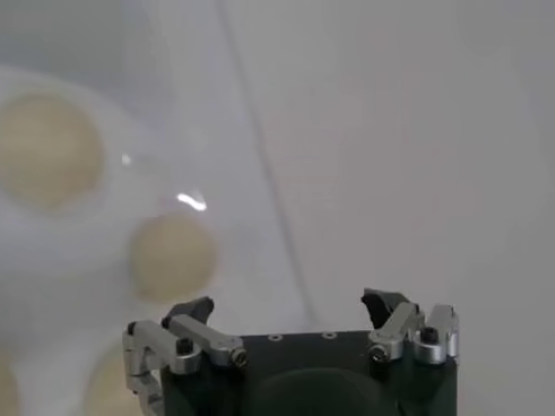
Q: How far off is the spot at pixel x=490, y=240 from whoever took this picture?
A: Approximately 41.7 cm.
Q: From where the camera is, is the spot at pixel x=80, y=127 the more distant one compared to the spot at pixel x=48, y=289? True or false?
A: True.
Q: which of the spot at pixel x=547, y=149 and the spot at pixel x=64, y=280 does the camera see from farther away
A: The spot at pixel x=547, y=149.
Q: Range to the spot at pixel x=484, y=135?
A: Approximately 40.6 cm.
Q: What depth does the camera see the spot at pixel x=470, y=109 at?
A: Approximately 41.0 cm.
